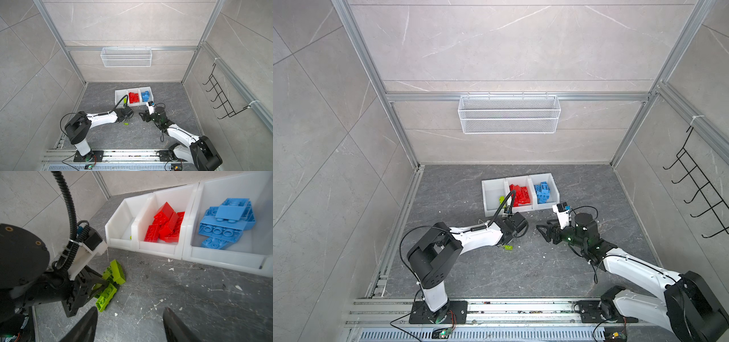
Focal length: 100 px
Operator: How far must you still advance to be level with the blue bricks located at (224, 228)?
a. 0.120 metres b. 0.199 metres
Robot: a
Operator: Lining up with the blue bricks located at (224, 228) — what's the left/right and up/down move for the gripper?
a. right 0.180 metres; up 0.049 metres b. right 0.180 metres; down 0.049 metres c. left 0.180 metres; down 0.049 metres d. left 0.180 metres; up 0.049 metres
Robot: a
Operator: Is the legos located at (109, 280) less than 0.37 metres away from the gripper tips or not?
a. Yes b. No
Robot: a
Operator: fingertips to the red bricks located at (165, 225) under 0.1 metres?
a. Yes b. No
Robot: b
